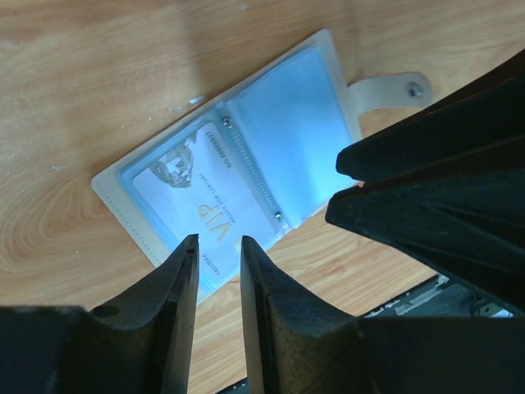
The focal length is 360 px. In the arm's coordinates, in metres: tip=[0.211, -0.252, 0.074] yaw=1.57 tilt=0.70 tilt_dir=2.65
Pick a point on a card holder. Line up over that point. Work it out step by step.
Card holder: at (231, 176)
Going straight down, the gripper lands at: (178, 202)
Error right in the image ≈ 0.032 m
Error up in the image ≈ 0.014 m
Image right, in the arm's axes = (cos(yaw), sin(yaw)) = (cos(1.57), sin(1.57)) = (0.001, 1.000)
Image up, in the arm's axes = (-sin(yaw), cos(yaw)) = (-1.000, 0.001)
Move = error right × image right + error up × image up = 0.032 × (0.001, 1.000) + 0.014 × (-1.000, 0.001) = (-0.014, 0.032) m
Target = tip + move = (0.211, -0.252) + (-0.014, 0.032) = (0.197, -0.220) m
Distance to move = √((-0.014)² + 0.032²) = 0.035 m
Already lined up (within 0.02 m)? 0.035 ≥ 0.02, so no
